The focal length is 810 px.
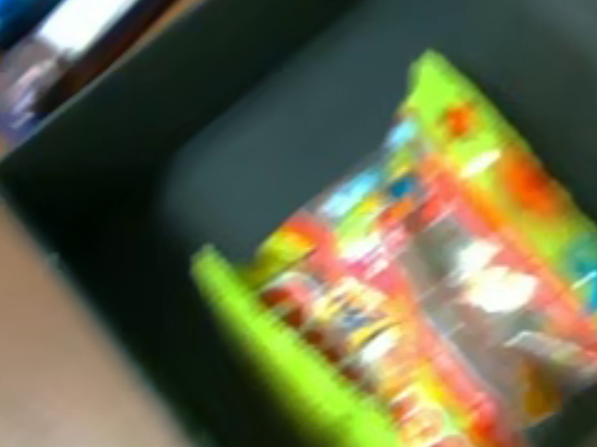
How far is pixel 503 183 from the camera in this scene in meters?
0.30

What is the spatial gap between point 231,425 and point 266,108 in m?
0.14

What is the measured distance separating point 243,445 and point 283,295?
5.8cm

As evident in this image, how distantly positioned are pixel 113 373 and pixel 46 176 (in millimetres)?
85

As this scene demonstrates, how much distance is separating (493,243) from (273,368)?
9.2 cm

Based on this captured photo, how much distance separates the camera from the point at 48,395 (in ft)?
1.06

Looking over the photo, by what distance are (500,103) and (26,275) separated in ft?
0.69

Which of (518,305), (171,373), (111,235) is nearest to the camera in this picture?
(518,305)

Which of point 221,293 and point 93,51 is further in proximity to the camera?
point 93,51

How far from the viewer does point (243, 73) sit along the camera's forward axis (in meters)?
0.34

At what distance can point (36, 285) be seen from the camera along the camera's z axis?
13.33 inches

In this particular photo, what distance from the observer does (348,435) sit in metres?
0.28

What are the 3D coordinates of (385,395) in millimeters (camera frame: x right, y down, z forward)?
(29, 58, 275)

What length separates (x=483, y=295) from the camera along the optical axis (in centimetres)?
29.2

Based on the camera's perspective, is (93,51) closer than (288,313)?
No

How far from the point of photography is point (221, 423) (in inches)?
12.17

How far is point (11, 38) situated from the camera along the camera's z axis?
364 millimetres

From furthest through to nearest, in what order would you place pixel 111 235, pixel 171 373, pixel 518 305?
pixel 111 235, pixel 171 373, pixel 518 305

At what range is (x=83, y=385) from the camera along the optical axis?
0.32 m

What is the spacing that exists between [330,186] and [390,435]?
0.370 ft

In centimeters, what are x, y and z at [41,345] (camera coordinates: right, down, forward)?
(-10.5, 5.0, 33.0)

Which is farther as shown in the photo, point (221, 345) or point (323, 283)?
point (221, 345)

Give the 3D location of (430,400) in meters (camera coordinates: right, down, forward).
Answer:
(0.043, 0.057, 0.267)
